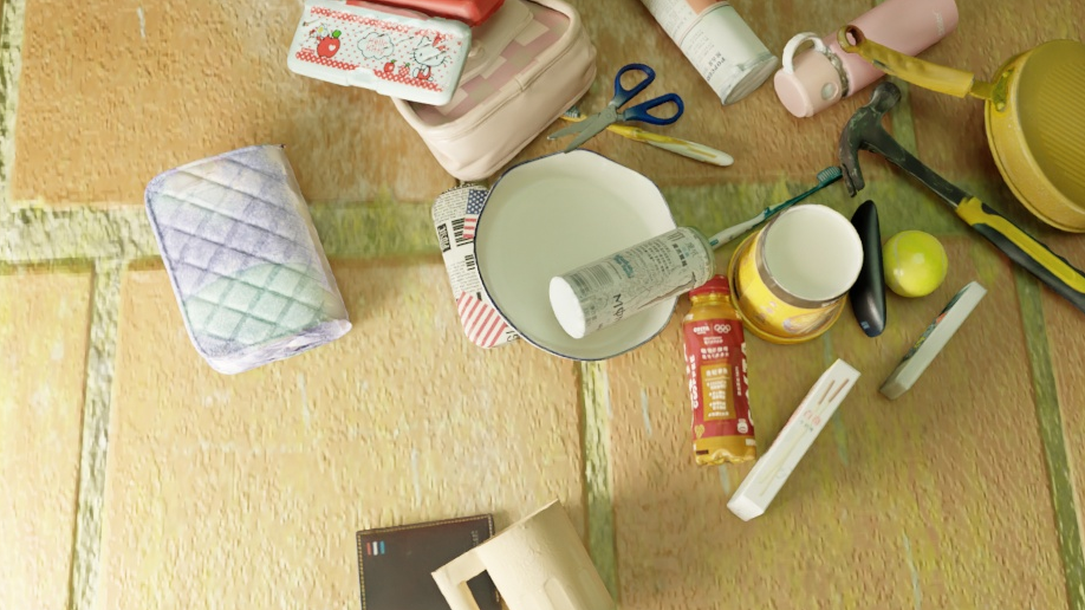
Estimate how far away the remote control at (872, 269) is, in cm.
105.4
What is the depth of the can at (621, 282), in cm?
96.9
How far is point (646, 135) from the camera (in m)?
1.084
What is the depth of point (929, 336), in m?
1.029
